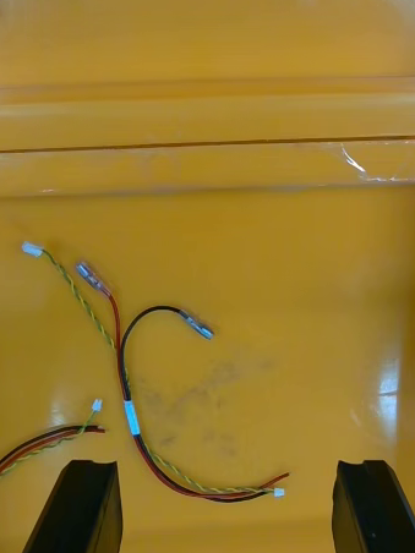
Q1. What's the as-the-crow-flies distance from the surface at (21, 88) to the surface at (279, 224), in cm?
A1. 13.4 centimeters.

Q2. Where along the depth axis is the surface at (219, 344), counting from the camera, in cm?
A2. 26.5 centimeters.

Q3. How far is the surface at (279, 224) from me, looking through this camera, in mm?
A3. 239 millimeters.

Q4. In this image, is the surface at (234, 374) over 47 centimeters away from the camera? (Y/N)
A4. N.

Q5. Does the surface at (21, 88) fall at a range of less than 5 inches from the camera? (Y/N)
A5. N.

